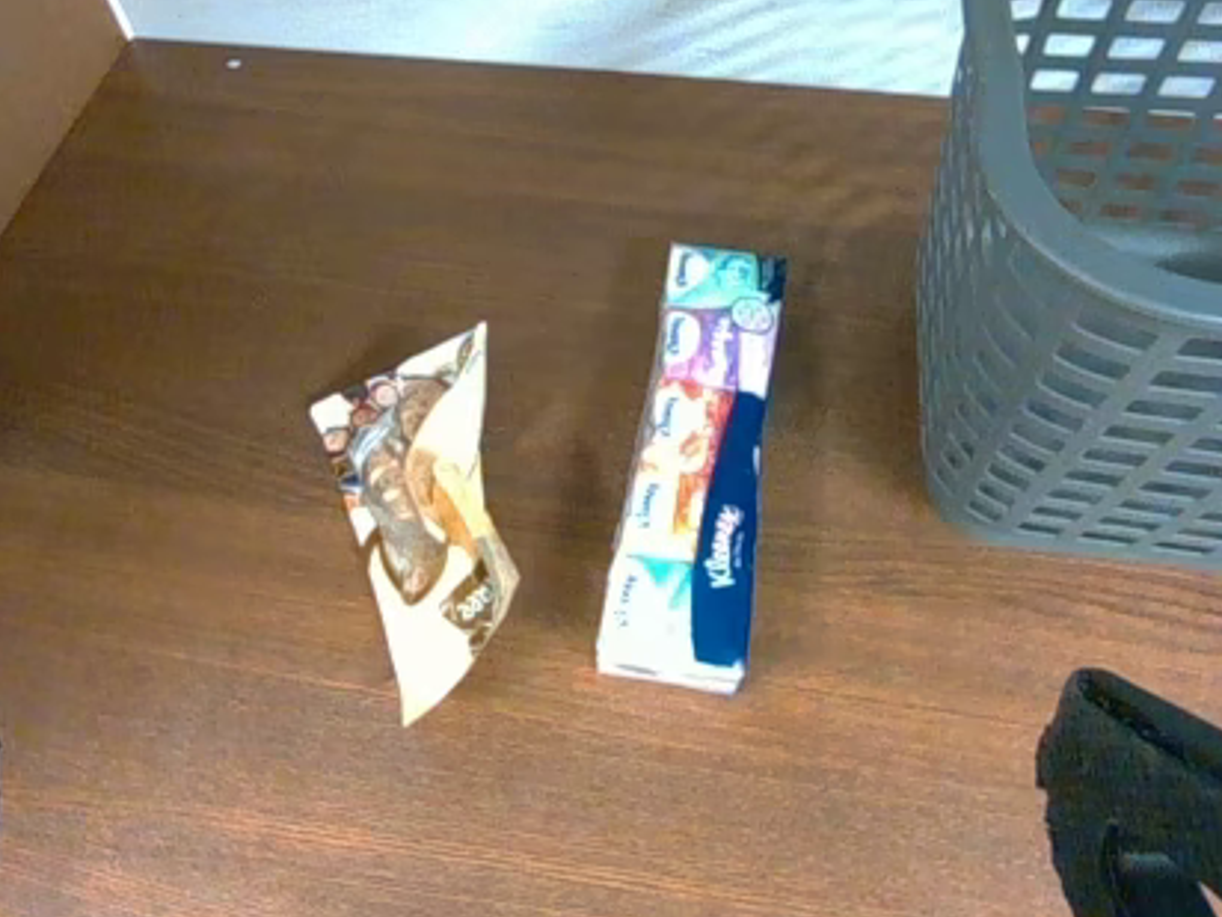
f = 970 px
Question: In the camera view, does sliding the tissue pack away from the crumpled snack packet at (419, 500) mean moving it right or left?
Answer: Right

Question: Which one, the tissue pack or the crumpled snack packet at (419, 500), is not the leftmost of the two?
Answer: The tissue pack

